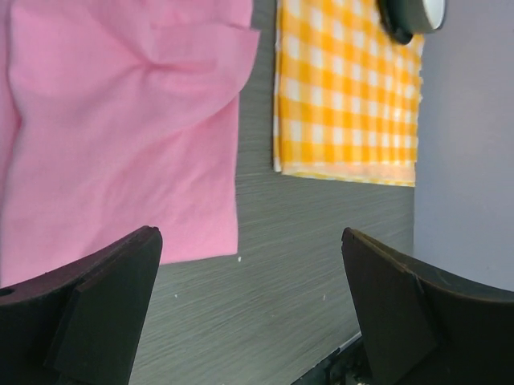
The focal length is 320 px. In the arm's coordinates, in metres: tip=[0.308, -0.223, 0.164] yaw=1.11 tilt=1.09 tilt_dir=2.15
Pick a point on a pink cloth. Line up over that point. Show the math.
Pink cloth: pixel (125, 87)
Going straight down, the gripper lands at: (131, 216)
Gap right in the picture ≈ -0.007 m
Gap up in the picture ≈ 0.097 m
Picture right, in the arm's axes = (cos(yaw), sin(yaw)) = (cos(1.11), sin(1.11)) = (0.445, 0.896)
Picture up, in the arm's axes = (-sin(yaw), cos(yaw)) = (-0.896, 0.445)
Move = gap right · picture right + gap up · picture up = -0.007 · (0.445, 0.896) + 0.097 · (-0.896, 0.445) = (-0.090, 0.037) m
Target = tip + move = (0.308, -0.223) + (-0.090, 0.037) = (0.218, -0.186) m
Distance to move = √((-0.090)² + 0.037²) = 0.097 m
Lined up before moving (within 0.02 m)? 0.097 ≥ 0.02, so no
